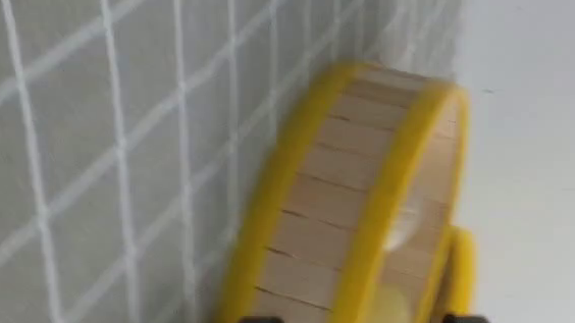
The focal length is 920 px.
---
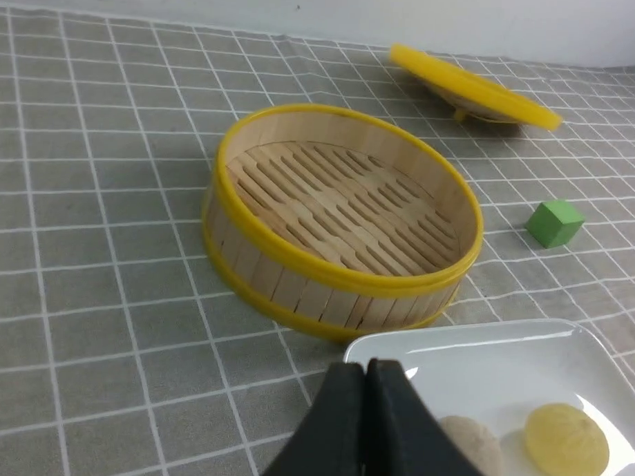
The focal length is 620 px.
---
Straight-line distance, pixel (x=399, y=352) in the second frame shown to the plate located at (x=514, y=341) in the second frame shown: 0.107 m.
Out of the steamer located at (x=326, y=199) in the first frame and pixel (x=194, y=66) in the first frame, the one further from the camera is the steamer located at (x=326, y=199) in the first frame.
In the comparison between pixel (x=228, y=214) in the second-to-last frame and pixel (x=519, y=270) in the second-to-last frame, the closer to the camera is pixel (x=228, y=214) in the second-to-last frame.
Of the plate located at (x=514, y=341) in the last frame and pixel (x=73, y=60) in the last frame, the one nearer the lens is the plate located at (x=514, y=341) in the last frame.
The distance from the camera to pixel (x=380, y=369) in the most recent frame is 0.109 m.
